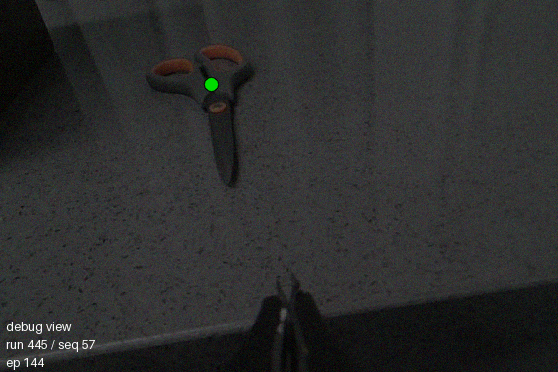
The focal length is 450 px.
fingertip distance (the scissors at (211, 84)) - 24.5 centimeters
